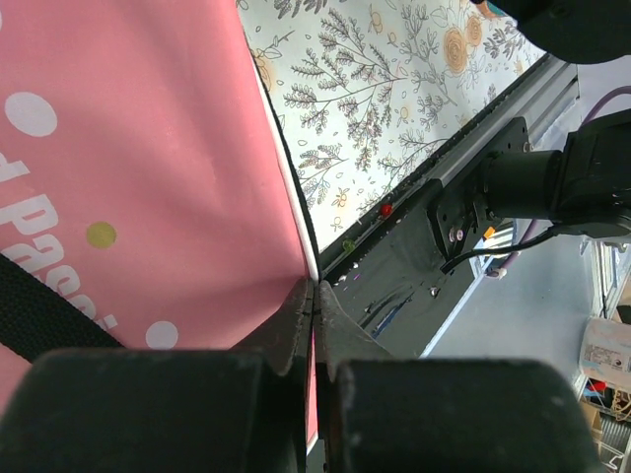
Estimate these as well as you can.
From the viewpoint of this photo, the spot at pixel 357,33 is 10.2 inches away.
The scene depth at the spot at pixel 347,252 is 10.7 inches.
The distance between the lens and the spot at pixel 367,237 is 11.2 inches.
The distance between the lens and the spot at pixel 471,226 is 14.1 inches.
